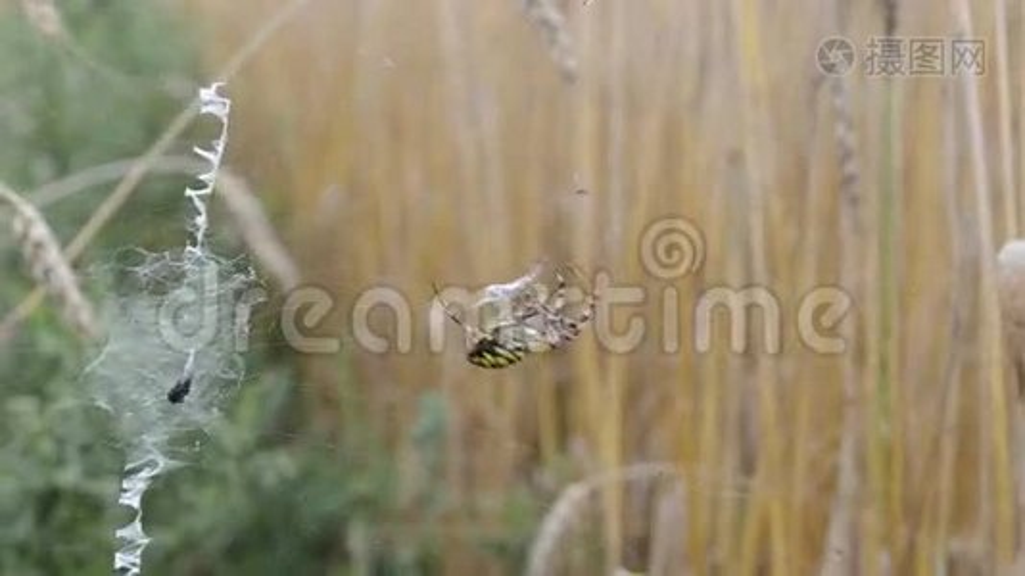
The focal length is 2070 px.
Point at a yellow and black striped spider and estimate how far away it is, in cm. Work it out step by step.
Location: (523, 321)
Opposite edges: (467, 338), (595, 298)
Apparent span = sqrt((595 - 467)^2 + (338 - 298)^2) = 134 px
Real span: about 3.0 cm
Depth = focal length * real span / apparent span = 2070 * 3.0 / 134 = 46.3 cm
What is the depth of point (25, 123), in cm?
45.5
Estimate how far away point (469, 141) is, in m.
0.457
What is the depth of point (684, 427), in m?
0.465
